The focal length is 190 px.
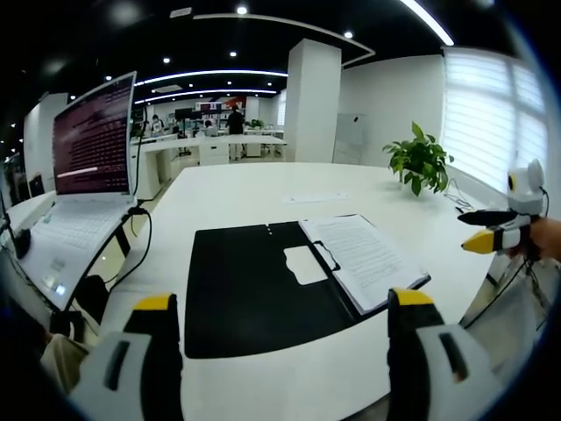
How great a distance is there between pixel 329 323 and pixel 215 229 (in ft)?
1.12

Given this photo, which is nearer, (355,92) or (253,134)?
(355,92)

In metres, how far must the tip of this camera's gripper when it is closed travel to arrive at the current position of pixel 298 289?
0.20

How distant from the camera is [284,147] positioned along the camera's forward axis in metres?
3.15

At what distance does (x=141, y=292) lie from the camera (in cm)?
23.6

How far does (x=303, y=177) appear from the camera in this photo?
35.27 inches

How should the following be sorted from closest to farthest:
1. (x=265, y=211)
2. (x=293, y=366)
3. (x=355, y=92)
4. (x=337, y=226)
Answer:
(x=293, y=366), (x=337, y=226), (x=265, y=211), (x=355, y=92)

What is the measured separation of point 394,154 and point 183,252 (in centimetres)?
104.0

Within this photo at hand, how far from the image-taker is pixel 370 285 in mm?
289

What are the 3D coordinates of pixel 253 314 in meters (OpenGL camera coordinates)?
(-0.044, -0.157, -0.245)

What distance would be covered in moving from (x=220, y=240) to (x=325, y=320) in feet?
0.93

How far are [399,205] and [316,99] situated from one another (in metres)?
2.55

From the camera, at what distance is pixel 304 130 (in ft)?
8.90

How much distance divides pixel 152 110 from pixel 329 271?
24.854 feet

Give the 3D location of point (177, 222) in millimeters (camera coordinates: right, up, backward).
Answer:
(-295, -34, -456)

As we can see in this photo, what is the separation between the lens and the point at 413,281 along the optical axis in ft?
0.94

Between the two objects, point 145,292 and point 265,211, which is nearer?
point 145,292

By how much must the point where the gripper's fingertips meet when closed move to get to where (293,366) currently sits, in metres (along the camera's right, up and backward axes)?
(0.010, -0.141, -0.057)

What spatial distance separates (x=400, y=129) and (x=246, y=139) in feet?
7.86

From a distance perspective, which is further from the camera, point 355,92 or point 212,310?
point 355,92

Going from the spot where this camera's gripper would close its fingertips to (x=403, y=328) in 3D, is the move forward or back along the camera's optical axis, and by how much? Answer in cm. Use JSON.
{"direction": "back", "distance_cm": 5.9}

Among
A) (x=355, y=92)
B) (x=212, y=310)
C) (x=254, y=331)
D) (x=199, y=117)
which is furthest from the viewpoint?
(x=199, y=117)

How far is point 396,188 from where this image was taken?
89.5cm

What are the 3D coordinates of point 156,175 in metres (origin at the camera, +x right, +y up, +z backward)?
(-1.889, 0.514, -2.257)

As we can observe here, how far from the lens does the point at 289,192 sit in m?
0.70

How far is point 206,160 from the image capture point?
84.67 inches

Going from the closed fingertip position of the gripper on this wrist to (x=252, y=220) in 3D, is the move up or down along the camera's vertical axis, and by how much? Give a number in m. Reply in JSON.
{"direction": "up", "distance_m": 0.031}
